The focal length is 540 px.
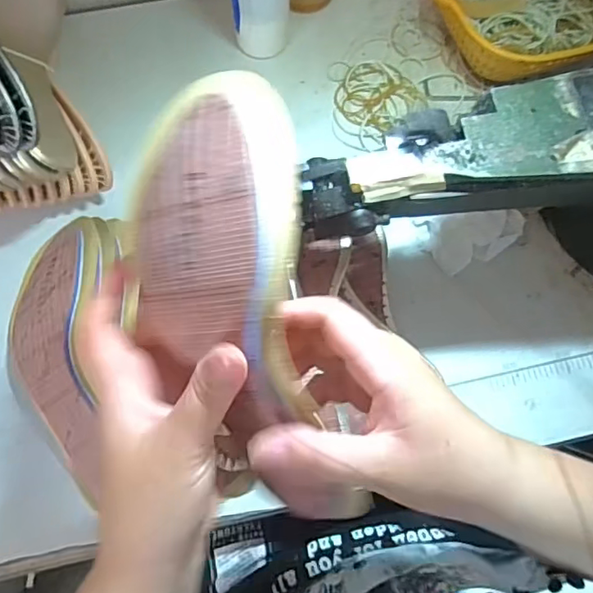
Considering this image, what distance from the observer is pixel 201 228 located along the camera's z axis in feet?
0.82

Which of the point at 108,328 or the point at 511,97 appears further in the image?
the point at 511,97

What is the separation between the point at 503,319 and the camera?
492 mm

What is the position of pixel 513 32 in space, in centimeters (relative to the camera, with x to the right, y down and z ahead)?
(20.3, -24.7, 47.7)

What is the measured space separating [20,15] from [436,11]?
0.41 m

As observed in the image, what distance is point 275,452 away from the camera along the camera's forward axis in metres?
0.26

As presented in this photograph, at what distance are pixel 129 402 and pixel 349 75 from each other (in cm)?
40.8

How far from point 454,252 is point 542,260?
0.08m

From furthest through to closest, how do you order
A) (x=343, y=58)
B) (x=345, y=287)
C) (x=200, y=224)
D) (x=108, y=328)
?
(x=343, y=58) > (x=345, y=287) > (x=108, y=328) > (x=200, y=224)

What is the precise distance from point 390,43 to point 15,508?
21.65 inches

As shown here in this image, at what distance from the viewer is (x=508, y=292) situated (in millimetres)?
494

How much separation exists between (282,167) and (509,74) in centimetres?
36.3

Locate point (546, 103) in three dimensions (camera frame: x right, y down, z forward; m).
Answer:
(0.161, -0.124, 0.333)

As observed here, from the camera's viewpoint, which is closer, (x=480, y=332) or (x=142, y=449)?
(x=142, y=449)

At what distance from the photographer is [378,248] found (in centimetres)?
47.6

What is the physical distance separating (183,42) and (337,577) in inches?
20.44

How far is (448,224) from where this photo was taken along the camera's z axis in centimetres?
49.5

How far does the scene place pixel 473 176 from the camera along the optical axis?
325 mm

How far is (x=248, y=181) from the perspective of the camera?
240mm

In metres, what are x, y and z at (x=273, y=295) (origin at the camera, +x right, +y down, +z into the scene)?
(-0.010, -0.002, 0.245)

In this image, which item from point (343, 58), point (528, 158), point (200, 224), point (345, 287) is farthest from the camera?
point (343, 58)

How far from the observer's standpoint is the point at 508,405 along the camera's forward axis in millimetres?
480

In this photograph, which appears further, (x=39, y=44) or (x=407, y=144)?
(x=39, y=44)
